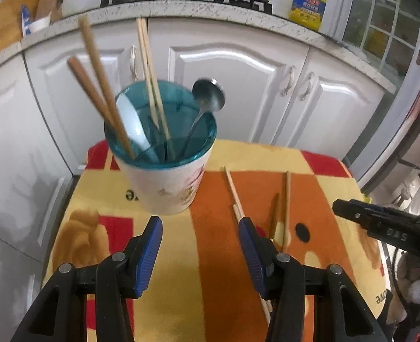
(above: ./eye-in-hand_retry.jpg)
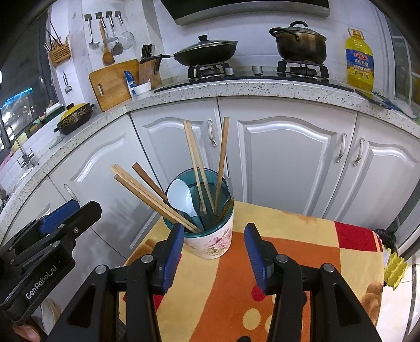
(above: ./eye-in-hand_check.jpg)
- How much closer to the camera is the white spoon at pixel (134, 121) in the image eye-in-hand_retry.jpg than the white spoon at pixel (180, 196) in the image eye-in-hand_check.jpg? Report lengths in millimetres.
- 80 millimeters
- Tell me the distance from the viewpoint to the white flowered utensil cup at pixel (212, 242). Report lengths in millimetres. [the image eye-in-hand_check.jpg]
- roughly 243 millimeters
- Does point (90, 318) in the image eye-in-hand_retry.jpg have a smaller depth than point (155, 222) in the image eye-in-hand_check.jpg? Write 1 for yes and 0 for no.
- 1
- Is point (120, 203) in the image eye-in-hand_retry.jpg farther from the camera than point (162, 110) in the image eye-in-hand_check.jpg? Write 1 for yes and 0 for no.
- 0
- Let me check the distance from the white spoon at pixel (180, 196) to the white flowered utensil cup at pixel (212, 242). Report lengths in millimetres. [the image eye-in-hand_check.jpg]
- roughly 99 millimeters
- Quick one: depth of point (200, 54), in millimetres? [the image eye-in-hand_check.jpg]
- roughly 525 millimeters
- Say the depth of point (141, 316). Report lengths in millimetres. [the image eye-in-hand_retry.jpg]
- roughly 157 millimeters
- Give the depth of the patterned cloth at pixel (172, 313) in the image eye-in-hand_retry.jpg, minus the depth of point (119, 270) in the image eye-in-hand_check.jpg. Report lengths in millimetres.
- 93 millimeters
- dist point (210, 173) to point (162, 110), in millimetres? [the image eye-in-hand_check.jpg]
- roughly 438 millimeters
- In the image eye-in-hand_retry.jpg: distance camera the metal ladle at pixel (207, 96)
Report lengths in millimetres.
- roughly 191 millimeters
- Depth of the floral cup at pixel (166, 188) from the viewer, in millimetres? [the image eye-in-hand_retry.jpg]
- roughly 188 millimeters
